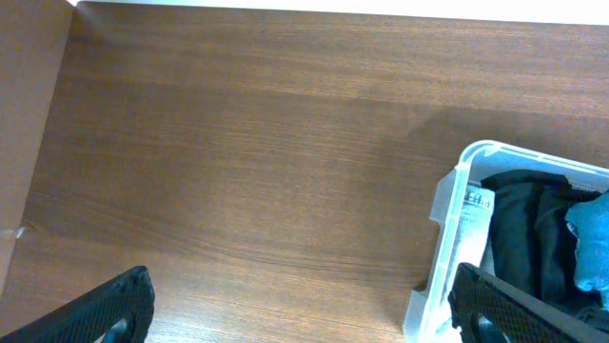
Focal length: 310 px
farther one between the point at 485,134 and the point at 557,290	the point at 485,134
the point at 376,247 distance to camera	45.0 cm
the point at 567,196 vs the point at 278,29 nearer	the point at 567,196
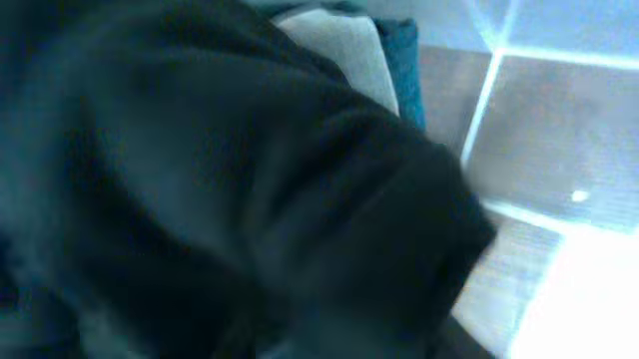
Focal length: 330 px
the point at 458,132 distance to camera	17.2 cm
